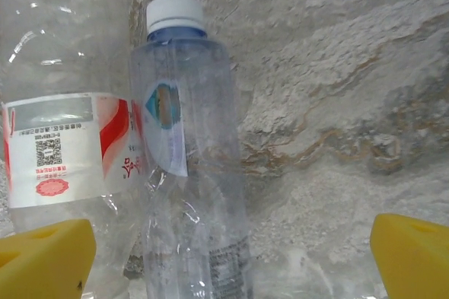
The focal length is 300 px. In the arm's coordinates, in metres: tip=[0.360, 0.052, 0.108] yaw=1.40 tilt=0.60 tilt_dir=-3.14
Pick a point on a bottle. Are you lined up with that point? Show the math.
Bottle: at (205, 197)
Spot straight below the gripper: (249, 196)
Error right in the image ≈ -0.027 m
Error up in the image ≈ -0.001 m
Image right, in the arm's axes = (cos(yaw), sin(yaw)) = (cos(1.40), sin(1.40)) = (0.170, 0.985)
Image up, in the arm's axes = (-sin(yaw), cos(yaw)) = (-0.985, 0.170)
Move = error right × image right + error up × image up = -0.027 × (0.170, 0.985) + (-0.001) × (-0.985, 0.170) = (-0.004, -0.027) m
Goal = tip + move = (0.360, 0.052) + (-0.004, -0.027) = (0.356, 0.025) m
Length of the move = √((-0.004)² + (-0.027)²) = 0.027 m
Lined up (within 0.02 m)? 0.027 ≥ 0.02, so no
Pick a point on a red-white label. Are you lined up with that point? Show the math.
Red-white label: at (73, 147)
Spot straight below the gripper: (249, 196)
Error right in the image ≈ -0.075 m
Error up in the image ≈ 0.029 m
Image right, in the arm's axes = (cos(yaw), sin(yaw)) = (cos(1.40), sin(1.40)) = (0.170, 0.985)
Image up, in the arm's axes = (-sin(yaw), cos(yaw)) = (-0.985, 0.170)
Move = error right × image right + error up × image up = -0.075 × (0.170, 0.985) + 0.029 × (-0.985, 0.170) = (-0.041, -0.069) m
Goal = tip + move = (0.360, 0.052) + (-0.041, -0.069) = (0.319, -0.017) m
Length of the move = √((-0.041)² + (-0.069)²) = 0.080 m
Lined up (within 0.02 m)? 0.080 ≥ 0.02, so no
